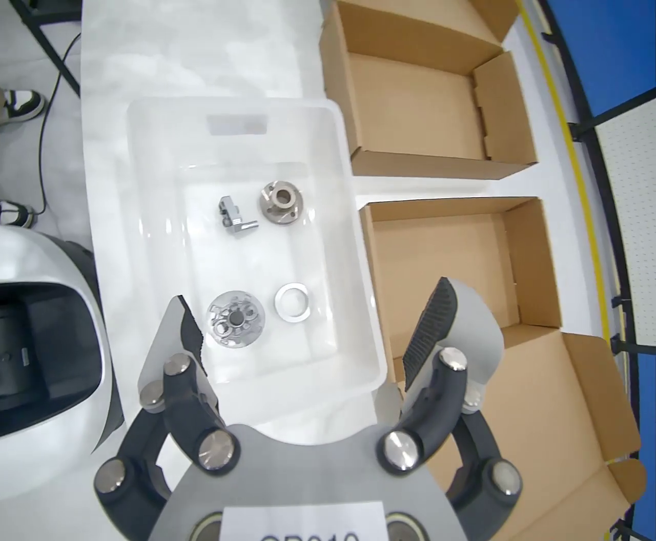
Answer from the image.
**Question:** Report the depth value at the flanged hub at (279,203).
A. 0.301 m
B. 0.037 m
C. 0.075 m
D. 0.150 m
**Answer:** A.

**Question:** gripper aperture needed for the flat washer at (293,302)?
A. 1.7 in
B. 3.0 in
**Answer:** A.

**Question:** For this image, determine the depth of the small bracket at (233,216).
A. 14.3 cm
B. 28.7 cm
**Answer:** B.

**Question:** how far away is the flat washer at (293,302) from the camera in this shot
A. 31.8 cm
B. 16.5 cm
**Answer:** A.

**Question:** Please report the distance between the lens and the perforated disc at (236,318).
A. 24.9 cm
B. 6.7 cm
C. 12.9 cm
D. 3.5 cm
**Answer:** A.

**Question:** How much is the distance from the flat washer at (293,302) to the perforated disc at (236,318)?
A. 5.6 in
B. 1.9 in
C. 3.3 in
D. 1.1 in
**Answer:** C.

